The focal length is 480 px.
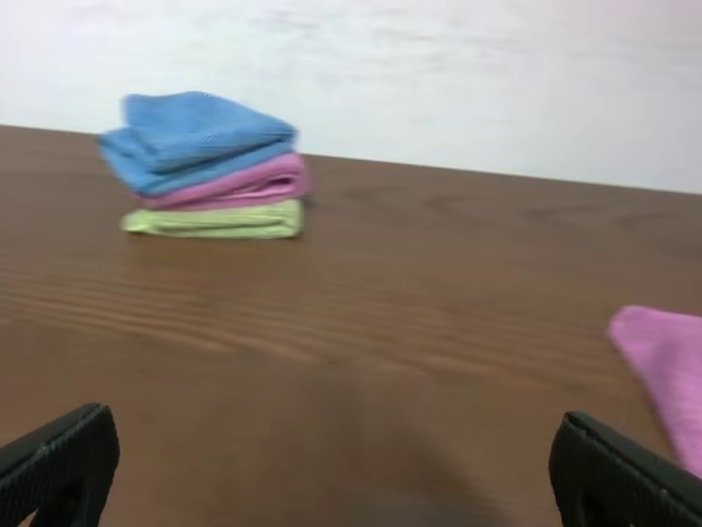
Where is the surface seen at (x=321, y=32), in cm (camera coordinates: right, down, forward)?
(-3.7, -27.7, 56.9)

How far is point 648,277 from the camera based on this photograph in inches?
17.25

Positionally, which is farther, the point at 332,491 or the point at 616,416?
the point at 616,416

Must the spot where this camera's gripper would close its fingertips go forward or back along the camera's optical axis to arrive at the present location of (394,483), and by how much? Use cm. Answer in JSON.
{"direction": "forward", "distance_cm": 15.7}

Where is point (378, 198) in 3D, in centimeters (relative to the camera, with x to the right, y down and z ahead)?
(2.9, -7.1, 52.3)

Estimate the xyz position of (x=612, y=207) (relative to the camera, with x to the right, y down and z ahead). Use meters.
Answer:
(0.296, -0.064, 0.551)

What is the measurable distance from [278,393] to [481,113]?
456 millimetres

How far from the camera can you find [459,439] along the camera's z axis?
0.278 meters

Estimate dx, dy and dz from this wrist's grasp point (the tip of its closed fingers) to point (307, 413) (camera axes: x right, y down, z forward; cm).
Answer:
(-2.1, 5.6, 18.9)

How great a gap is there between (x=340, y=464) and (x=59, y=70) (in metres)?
0.637

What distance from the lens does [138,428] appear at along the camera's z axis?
0.865 ft

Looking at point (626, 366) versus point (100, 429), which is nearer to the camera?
point (100, 429)

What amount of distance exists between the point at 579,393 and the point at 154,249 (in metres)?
0.349

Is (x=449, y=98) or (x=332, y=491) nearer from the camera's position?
(x=332, y=491)

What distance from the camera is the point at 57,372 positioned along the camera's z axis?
0.953 ft

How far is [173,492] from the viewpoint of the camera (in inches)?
9.29

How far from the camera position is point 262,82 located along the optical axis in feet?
1.973

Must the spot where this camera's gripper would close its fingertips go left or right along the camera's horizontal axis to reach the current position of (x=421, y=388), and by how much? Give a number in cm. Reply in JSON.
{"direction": "right", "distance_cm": 5.0}

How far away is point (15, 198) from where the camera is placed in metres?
0.463

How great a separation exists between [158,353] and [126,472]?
8.6 cm

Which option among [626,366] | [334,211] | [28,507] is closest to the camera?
[28,507]

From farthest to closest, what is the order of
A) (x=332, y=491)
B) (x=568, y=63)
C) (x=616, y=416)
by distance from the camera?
(x=568, y=63) → (x=616, y=416) → (x=332, y=491)

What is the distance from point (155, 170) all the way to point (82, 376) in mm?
175

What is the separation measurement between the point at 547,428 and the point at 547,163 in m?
0.427

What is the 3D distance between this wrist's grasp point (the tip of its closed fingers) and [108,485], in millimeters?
45

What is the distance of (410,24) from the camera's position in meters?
0.557

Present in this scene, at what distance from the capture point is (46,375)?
0.946 ft
